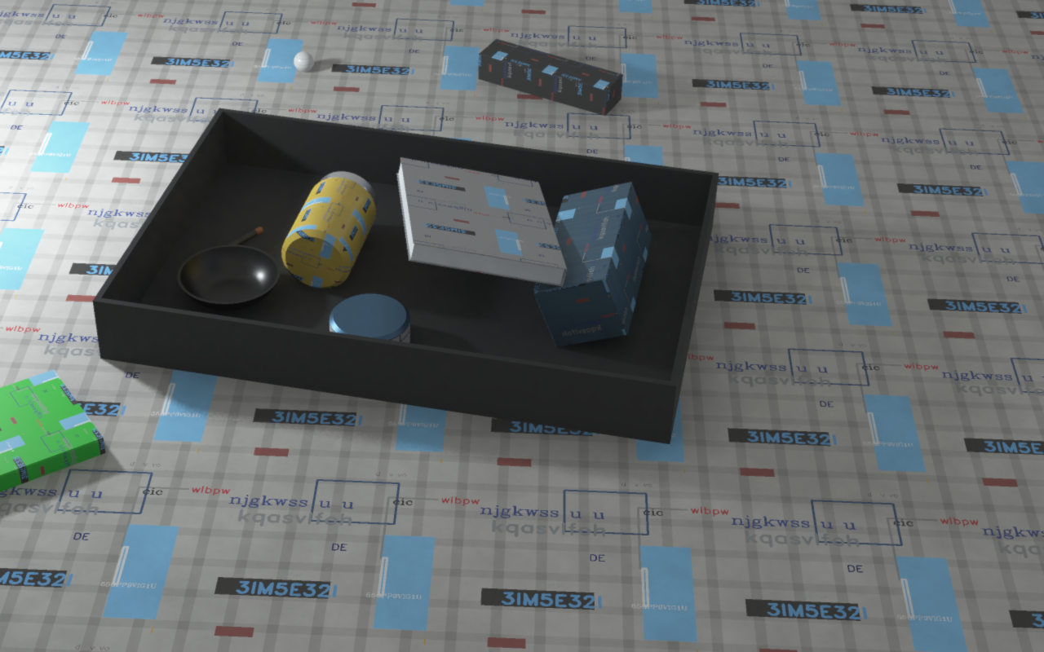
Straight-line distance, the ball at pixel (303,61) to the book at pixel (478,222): 0.56 metres.
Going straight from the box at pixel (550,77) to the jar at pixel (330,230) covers 0.50 metres.
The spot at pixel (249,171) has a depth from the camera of 2.17 metres.
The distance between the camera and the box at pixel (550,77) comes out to 2.31 metres.
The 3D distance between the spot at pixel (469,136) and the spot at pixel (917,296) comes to 0.60 metres.
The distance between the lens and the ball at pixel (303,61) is 2.35 metres.
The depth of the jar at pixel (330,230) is 1.94 metres.
